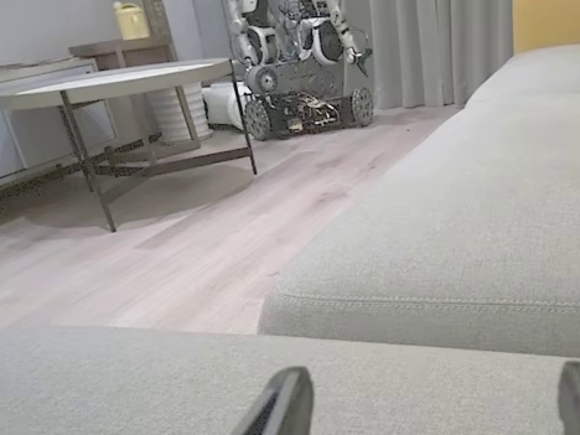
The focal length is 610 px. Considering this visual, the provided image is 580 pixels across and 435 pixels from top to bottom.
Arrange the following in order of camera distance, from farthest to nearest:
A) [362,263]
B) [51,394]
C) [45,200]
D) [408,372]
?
[45,200] → [362,263] → [51,394] → [408,372]

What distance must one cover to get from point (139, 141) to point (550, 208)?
330.8 cm

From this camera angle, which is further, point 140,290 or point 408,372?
point 140,290

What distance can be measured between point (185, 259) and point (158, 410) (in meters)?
1.49

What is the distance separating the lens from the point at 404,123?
11.244 ft

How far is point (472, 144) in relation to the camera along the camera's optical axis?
105.0 centimetres

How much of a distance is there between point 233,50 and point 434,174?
10.697ft

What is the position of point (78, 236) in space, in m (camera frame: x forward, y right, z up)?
(2.322, -0.708, -0.078)

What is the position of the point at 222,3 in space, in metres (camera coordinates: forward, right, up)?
(4.219, -0.377, 1.287)

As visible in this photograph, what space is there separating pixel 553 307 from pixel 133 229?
192.2 cm

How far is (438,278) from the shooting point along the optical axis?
2.046ft

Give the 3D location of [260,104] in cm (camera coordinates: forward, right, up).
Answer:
(356.8, -13.5, 59.1)

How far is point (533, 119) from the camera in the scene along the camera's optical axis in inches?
46.51

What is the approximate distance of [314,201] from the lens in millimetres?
2262

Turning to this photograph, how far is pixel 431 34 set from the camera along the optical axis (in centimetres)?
377.0

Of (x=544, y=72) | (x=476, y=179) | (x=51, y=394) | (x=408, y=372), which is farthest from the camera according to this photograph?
(x=544, y=72)

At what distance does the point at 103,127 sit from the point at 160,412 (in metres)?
2.92

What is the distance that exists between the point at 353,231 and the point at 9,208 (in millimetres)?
2478

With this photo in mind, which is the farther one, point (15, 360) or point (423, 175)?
point (423, 175)

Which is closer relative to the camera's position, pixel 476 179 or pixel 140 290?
pixel 476 179

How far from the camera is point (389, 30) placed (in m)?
3.87

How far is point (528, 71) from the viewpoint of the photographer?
80.44 inches

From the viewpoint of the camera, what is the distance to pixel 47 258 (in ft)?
7.07
